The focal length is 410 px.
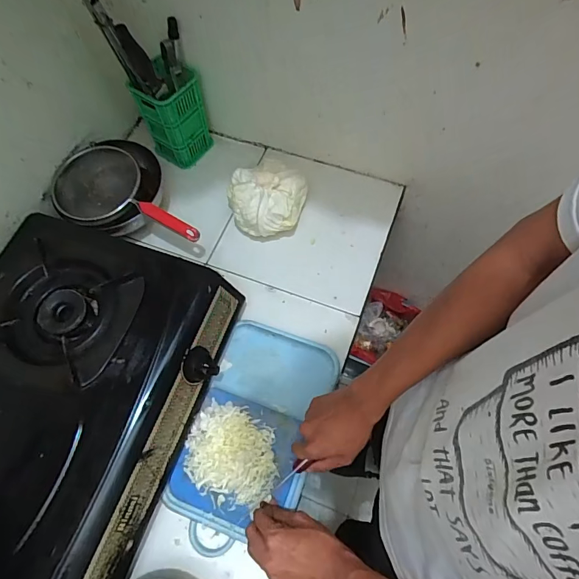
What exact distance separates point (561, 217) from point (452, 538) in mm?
301

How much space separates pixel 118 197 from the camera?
79.7cm

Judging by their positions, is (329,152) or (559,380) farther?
(329,152)

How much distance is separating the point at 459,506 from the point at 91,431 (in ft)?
1.487

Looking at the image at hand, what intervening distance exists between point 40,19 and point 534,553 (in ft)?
2.967

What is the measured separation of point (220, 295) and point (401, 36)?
46.1 cm

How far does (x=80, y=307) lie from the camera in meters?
0.627

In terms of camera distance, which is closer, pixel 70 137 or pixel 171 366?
pixel 171 366

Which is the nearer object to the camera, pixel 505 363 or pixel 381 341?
pixel 505 363

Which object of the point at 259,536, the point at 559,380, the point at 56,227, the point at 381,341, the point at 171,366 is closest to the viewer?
the point at 559,380

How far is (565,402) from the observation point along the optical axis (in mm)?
269

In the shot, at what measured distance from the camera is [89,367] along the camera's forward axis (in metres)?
0.569

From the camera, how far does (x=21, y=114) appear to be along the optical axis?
0.658 m

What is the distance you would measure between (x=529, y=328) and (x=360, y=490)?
1183 mm

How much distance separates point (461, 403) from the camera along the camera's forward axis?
0.385 metres

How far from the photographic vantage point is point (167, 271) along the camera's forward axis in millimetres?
629

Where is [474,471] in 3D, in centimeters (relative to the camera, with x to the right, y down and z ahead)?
(15.7, 15.4, 34.7)

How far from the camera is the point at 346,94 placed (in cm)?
71.1

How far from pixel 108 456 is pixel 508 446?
47.3 centimetres

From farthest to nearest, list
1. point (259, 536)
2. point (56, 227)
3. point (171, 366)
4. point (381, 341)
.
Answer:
point (381, 341)
point (56, 227)
point (171, 366)
point (259, 536)

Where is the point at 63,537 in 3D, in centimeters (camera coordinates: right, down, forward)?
(-28.0, 30.6, 49.6)

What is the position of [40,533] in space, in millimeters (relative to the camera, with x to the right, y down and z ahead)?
(-306, 299, 493)

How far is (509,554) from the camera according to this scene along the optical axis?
0.312m
